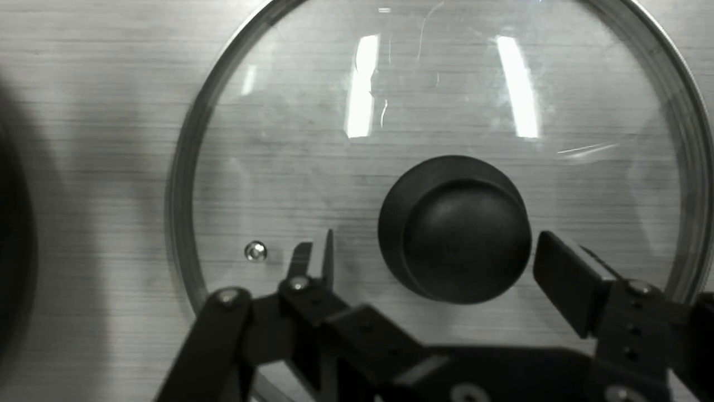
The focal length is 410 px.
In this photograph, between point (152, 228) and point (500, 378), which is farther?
point (152, 228)

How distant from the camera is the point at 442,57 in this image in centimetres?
19.3

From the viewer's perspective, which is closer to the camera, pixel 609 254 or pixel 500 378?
pixel 500 378

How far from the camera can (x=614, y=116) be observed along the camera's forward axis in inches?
7.70

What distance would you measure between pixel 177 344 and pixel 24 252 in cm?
8.3

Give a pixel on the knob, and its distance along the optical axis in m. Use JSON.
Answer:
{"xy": [463, 240], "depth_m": 0.152}

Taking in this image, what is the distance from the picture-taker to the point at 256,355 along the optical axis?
11.3cm

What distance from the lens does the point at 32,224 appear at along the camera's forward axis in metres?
0.194

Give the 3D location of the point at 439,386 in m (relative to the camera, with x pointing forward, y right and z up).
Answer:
(0.075, 0.015, -0.034)

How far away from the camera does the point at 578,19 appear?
7.48 inches

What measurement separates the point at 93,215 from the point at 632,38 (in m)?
0.274

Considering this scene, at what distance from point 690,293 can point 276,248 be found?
0.207 m

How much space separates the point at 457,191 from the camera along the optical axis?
15.0cm

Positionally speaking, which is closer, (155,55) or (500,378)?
(500,378)

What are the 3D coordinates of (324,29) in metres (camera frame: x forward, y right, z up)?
(0.192, -0.016, 0.081)

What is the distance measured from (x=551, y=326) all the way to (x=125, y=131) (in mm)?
235

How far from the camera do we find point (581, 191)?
20.1 cm

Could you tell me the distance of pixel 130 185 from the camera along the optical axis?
0.204 metres
